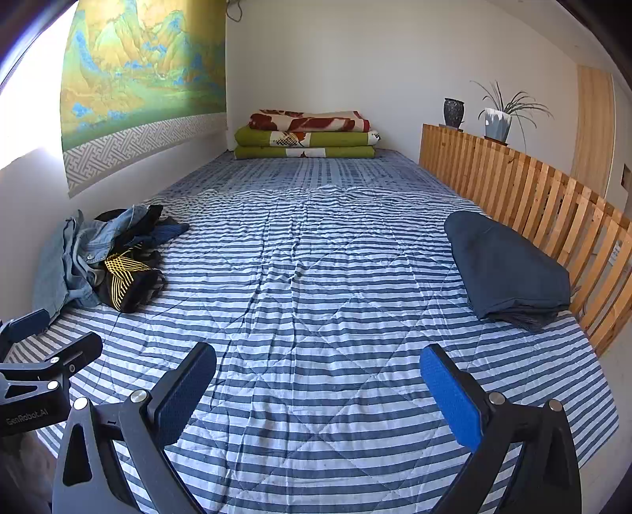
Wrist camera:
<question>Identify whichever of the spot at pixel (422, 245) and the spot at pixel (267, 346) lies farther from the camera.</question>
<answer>The spot at pixel (422, 245).</answer>
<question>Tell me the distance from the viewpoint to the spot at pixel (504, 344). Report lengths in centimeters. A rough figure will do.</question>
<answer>29 centimetres.</answer>
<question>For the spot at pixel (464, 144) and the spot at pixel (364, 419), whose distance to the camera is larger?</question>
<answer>The spot at pixel (464, 144).</answer>
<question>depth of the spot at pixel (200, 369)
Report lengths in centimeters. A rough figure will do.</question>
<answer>9 centimetres.</answer>
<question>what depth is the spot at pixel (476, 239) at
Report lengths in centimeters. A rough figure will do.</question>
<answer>40 centimetres.</answer>
